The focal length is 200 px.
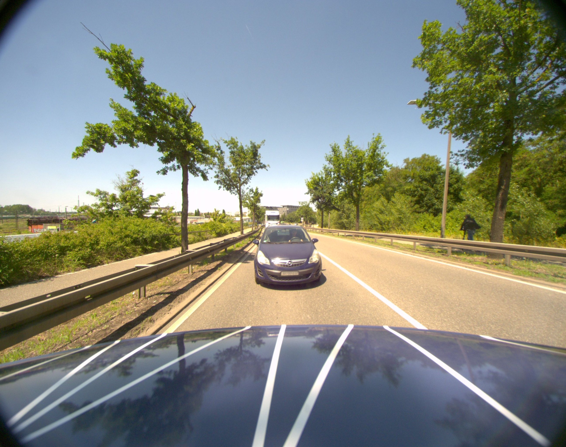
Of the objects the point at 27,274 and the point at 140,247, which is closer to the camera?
the point at 27,274

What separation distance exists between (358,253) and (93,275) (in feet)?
34.9

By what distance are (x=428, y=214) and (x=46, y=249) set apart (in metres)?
32.7

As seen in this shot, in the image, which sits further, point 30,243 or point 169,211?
point 169,211

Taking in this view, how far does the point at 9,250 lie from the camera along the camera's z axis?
15.4 ft

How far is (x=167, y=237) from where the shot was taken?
11.5m

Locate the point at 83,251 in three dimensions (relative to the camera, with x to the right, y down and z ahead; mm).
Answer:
(-6601, 851, 6556)

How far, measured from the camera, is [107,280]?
5.60 metres

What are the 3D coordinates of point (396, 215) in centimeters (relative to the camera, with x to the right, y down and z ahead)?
(1279, -121, 2267)

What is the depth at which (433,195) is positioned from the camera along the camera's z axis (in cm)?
2745

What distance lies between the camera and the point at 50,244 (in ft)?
19.8

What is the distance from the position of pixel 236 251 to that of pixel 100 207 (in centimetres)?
846

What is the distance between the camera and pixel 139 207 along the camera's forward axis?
12.3 metres

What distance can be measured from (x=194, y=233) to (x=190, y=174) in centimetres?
903

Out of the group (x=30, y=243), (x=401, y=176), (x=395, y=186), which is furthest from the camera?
(x=401, y=176)

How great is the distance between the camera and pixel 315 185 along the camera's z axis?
3007 centimetres

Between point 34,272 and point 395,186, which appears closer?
point 34,272

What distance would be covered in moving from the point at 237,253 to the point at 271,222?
25657mm

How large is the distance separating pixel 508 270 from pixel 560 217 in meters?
14.3

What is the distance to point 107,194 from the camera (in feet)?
41.7

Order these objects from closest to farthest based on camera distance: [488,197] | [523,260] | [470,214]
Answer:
[523,260] < [470,214] < [488,197]

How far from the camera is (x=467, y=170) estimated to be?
7.77m

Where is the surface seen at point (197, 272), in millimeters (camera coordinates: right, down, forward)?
(-2901, 1572, 6681)
